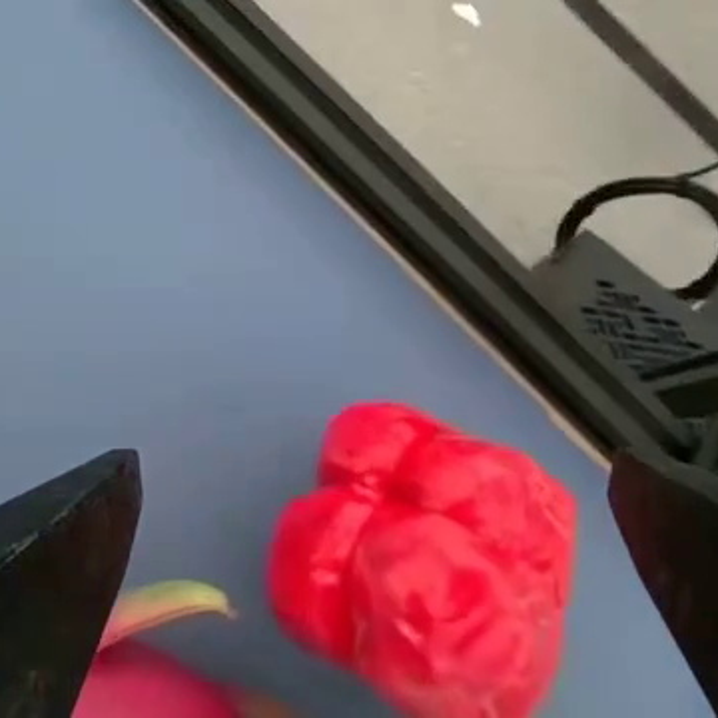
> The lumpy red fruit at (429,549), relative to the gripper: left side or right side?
Confirmed: right.
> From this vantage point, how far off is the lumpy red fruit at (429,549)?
Somewhere near 13.0 cm.
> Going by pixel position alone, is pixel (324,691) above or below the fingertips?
Pixel (324,691) appears below the fingertips in the 2D image.
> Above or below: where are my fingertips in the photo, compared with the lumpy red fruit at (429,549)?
In the photo, the fingertips are above the lumpy red fruit at (429,549).
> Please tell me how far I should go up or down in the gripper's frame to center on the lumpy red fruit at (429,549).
Move 2.6 cm down.
